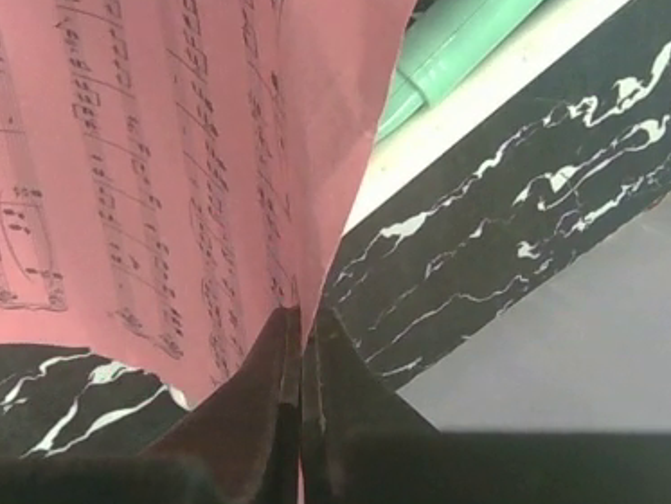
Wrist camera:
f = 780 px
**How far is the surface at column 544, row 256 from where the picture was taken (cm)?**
48.7 centimeters

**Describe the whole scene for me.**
A dark gripper at the bottom of the view is at the edge of a pink sheet printed with music notation. The sheet lies over a black surface with white marble-like veins, and a green, tube-like object sits on something pale near the top. A plain grey area fills the lower right.

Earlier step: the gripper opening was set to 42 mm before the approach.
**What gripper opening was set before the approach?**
The gripper opening was set to 42 mm.

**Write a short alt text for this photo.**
A robot gripper reaches down to a sheet of printed music on a dark, marble-patterned surface.

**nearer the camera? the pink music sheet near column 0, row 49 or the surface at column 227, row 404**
the surface at column 227, row 404

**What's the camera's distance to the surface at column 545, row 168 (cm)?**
44.5 centimeters

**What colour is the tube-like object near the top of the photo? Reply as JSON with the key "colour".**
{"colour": "green"}

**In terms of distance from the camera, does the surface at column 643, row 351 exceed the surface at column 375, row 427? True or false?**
true

